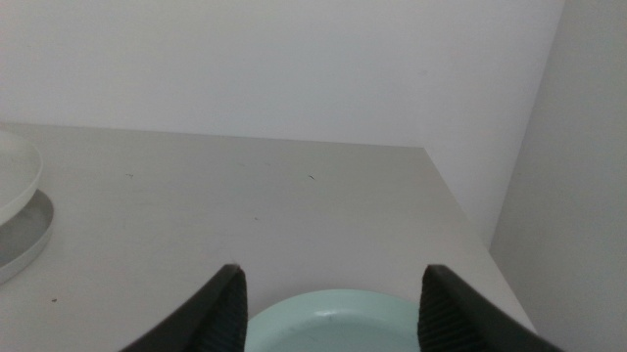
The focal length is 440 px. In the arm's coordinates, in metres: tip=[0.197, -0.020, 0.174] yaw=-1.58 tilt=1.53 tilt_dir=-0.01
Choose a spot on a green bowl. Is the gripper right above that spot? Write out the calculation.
Green bowl: pixel (333, 318)
Going straight down, the gripper lands: below the image
Gap right in the image ~ 0.014 m
Gap up in the image ~ 0.167 m
Image right, in the arm's axes = (cos(yaw), sin(yaw)) = (cos(-1.58), sin(-1.58)) = (-0.009, -1.000)
Image up, in the arm's axes = (-sin(yaw), cos(yaw)) = (1.000, -0.009)
Move = gap right * image right + gap up * image up = 0.014 * (-0.009, -1.000) + 0.167 * (1.000, -0.009) = (0.167, -0.016) m
Target = tip + move = (0.197, -0.020) + (0.167, -0.016) = (0.364, -0.036) m
Length of the move = sqrt(0.167**2 + (-0.016)**2) = 0.168 m
Lined up (within 0.02 m)? 0.168 >= 0.02, so no
